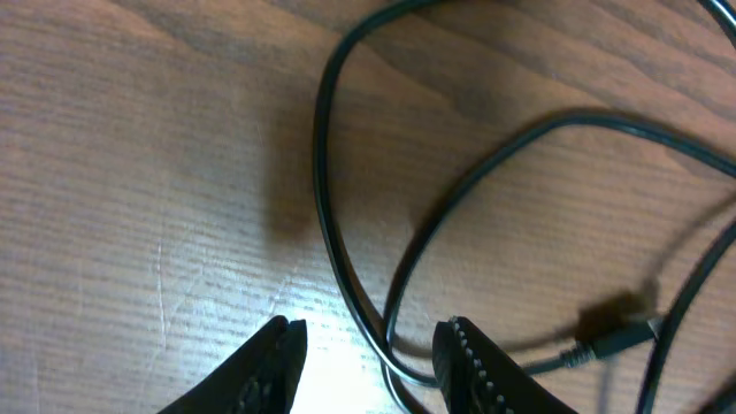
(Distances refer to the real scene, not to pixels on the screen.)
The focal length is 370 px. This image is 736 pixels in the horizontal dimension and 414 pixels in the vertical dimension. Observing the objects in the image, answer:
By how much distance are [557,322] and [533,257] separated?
0.094 feet

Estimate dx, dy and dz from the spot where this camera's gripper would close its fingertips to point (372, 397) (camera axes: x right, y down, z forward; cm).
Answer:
(0.1, 3.6, 4.2)

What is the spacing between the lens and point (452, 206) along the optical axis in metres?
0.127

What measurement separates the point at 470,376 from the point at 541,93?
0.096 meters

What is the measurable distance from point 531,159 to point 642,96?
0.045 metres

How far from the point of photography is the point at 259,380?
0.072 m

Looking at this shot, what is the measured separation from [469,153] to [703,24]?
93 mm

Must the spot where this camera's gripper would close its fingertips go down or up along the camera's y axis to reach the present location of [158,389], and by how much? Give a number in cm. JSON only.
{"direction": "down", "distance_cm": 2.9}

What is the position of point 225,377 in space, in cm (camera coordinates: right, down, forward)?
(-2.5, 2.9, 6.4)

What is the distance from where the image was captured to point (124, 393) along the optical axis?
12.7cm

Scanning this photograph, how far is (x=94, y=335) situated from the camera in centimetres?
12.3

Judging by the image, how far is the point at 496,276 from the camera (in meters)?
0.135

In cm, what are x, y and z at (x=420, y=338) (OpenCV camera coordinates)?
(1.8, 4.8, 13.6)

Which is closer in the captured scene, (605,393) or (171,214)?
(171,214)

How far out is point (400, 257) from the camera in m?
0.130

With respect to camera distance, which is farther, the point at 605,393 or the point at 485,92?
the point at 605,393

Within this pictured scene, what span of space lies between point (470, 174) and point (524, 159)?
2.0 cm

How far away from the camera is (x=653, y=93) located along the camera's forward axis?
0.130 m

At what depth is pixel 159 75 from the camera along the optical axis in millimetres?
112

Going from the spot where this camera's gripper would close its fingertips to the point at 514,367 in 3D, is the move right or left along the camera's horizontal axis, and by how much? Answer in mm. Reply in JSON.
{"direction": "right", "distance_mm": 27}

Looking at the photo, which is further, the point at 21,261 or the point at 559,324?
the point at 559,324

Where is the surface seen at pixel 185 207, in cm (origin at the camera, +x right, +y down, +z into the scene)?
(-5.9, 0.0, 11.9)

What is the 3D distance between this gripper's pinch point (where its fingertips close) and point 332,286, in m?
0.036

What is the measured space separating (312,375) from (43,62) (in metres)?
0.129

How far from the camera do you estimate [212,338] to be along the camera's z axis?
12.7 centimetres
